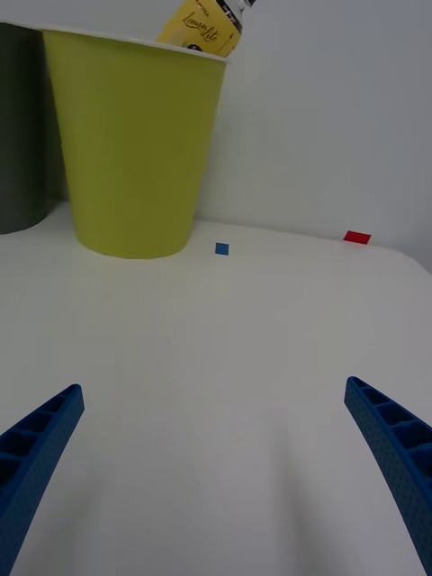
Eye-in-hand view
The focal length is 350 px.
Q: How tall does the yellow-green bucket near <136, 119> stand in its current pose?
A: 8.8 inches
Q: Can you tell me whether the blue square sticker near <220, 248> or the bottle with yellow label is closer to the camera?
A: the bottle with yellow label
